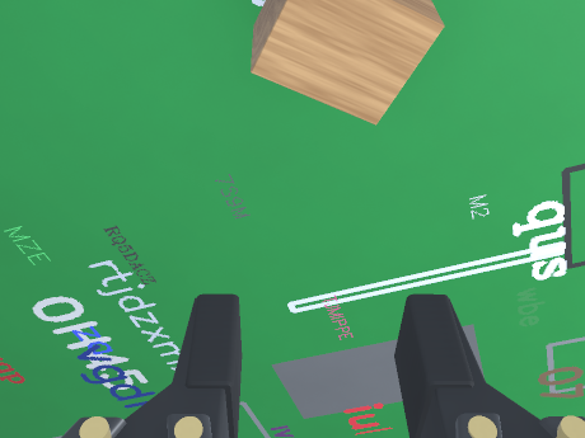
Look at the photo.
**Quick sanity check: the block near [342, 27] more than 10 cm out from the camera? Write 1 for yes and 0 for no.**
1

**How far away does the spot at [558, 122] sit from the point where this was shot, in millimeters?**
approximately 257 mm

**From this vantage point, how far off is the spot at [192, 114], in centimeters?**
approximately 25.0 cm

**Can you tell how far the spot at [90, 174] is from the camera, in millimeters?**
approximately 270 mm

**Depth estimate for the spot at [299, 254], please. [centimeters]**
approximately 30.9 cm

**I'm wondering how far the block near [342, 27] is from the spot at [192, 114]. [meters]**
approximately 0.089 m

